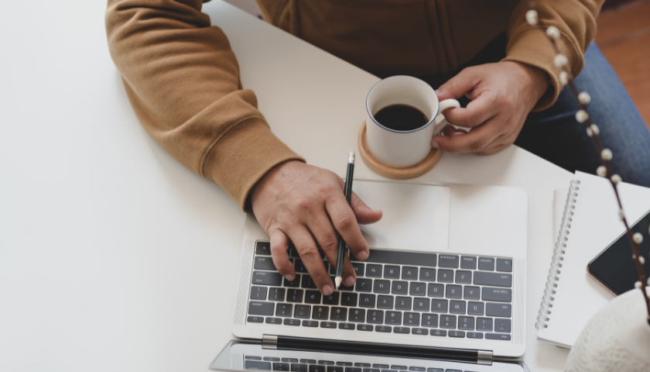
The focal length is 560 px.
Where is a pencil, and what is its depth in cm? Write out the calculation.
Location: (347, 198)
Edge pixels: (337, 287), (351, 151)
Size in pixels = √((351 - 337)² + (287 - 151)²) = 137 px
Real size ≈ 14.6 cm
Depth = focal length · real size / size in pixels = 560 · 14.6 / 137 = 59.7 cm
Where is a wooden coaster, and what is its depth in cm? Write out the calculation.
Location: (394, 170)
Edge pixels: (361, 154), (432, 168)
Size in pixels = √((432 - 361)² + (168 - 154)²) = 72 px
Real size ≈ 8.1 cm
Depth = focal length · real size / size in pixels = 560 · 8.1 / 72 = 63.0 cm
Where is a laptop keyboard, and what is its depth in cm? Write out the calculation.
Location: (391, 295)
Edge pixels: (251, 293), (511, 297)
Size in pixels = √((511 - 251)² + (297 - 293)²) = 260 px
Real size ≈ 26.9 cm
Depth = focal length · real size / size in pixels = 560 · 26.9 / 260 = 57.9 cm
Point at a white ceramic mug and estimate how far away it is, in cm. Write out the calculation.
Location: (404, 140)
Edge pixels: (390, 166), (415, 77)
Size in pixels = √((415 - 390)² + (166 - 77)²) = 92 px
Real size ≈ 9.5 cm
Depth = focal length · real size / size in pixels = 560 · 9.5 / 92 = 57.8 cm
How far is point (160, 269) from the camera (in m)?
0.60
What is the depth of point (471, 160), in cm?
63.6
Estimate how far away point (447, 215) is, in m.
0.60
